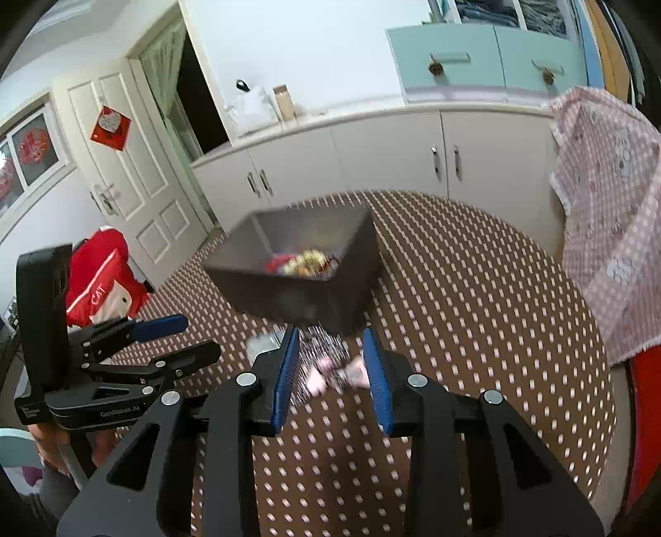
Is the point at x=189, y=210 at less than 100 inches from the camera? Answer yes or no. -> yes
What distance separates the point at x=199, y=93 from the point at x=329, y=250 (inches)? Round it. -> Around 86 inches, point to point.
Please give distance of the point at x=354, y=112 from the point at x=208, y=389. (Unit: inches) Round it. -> Approximately 35 inches.
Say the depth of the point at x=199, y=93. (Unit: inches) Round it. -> Approximately 60 inches.
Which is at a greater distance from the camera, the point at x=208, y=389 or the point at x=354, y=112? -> The point at x=354, y=112, it's more distant.
